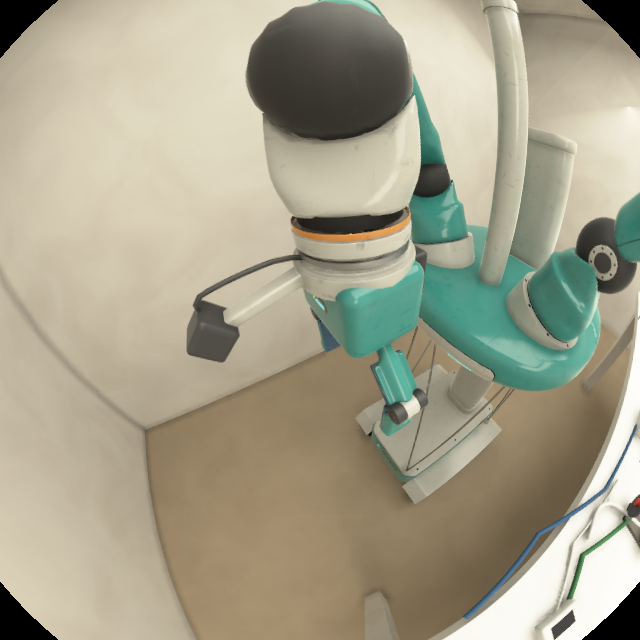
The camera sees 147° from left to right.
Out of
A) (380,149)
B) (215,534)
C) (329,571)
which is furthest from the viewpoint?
(215,534)

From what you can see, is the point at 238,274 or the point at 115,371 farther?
the point at 115,371

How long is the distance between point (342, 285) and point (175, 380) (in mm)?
1391

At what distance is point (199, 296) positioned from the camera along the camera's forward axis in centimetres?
11.3

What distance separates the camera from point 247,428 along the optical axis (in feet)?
4.13

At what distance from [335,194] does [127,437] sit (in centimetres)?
168.0

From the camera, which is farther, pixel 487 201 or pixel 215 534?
pixel 487 201

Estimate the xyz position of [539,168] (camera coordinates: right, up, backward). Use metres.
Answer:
(0.463, 0.320, -0.308)

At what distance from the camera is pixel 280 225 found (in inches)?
39.02

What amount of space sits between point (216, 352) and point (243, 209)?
0.91 metres

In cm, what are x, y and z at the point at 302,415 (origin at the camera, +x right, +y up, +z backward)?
(-9.5, -51.8, -128.2)

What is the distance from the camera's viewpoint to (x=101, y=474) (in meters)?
0.69

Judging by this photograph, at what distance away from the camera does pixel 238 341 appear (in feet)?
4.08

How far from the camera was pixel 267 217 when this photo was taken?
3.099ft

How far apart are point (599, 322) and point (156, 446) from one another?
2021 mm

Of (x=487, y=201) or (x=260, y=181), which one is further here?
(x=487, y=201)

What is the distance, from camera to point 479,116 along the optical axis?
99.5 cm

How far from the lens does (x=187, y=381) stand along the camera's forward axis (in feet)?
4.04

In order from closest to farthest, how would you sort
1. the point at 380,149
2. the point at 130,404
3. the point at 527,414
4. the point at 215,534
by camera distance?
the point at 380,149
the point at 215,534
the point at 527,414
the point at 130,404

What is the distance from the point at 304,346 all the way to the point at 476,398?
99.0 centimetres

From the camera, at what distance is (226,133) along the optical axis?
0.67 meters

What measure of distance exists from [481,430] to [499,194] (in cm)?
102.2

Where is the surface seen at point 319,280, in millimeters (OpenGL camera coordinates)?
(0, 19, -116)
